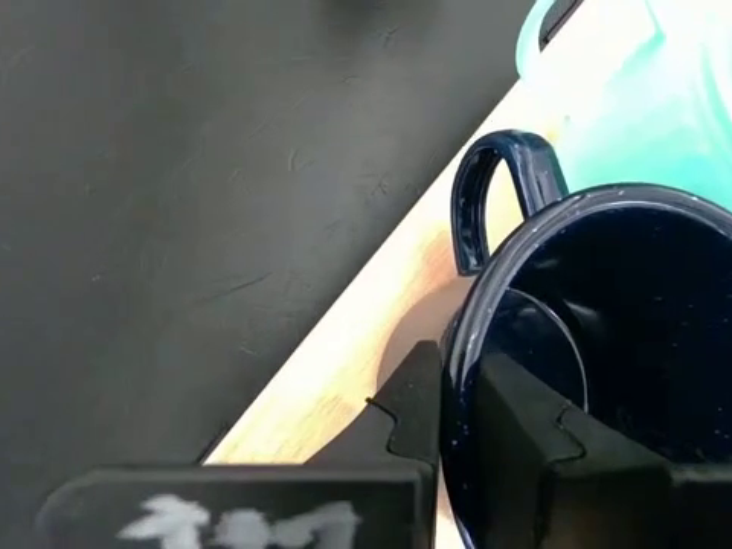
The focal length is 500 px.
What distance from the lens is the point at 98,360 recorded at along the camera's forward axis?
0.277 m

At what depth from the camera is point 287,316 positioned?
11.60 inches

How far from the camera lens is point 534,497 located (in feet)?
0.197

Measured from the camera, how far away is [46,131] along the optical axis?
28.6cm

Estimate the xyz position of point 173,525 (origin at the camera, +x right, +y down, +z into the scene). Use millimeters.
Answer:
(-14, 18, 36)

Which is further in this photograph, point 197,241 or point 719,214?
point 197,241

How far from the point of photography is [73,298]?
0.278 meters

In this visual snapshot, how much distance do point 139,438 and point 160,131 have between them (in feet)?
0.570

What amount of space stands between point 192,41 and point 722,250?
11.96 inches

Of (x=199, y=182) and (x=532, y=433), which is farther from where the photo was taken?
(x=199, y=182)

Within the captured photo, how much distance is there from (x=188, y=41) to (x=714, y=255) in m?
0.304

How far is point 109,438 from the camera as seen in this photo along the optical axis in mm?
273

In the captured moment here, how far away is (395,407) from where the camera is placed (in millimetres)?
72

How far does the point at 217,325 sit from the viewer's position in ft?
0.947

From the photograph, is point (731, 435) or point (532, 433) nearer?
point (532, 433)

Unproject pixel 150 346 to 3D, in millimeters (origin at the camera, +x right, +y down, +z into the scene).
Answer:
(-119, 40, 282)

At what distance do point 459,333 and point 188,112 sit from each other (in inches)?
10.45
